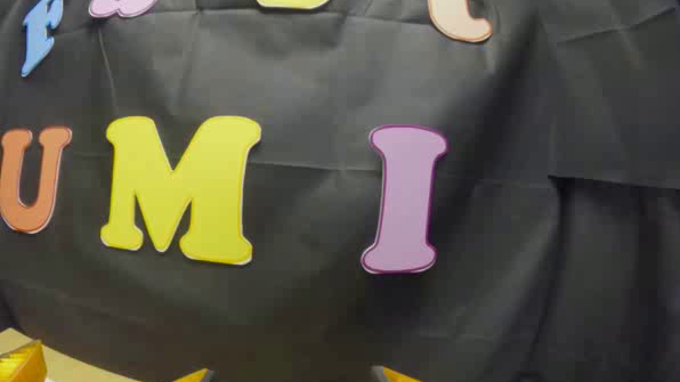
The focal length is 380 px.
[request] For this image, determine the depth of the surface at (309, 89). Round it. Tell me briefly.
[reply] The camera is 28 in from the surface at (309, 89).
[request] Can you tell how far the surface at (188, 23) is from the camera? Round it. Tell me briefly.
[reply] 28 in, roughly.
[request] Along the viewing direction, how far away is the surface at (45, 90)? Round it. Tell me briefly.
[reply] About 29 in.
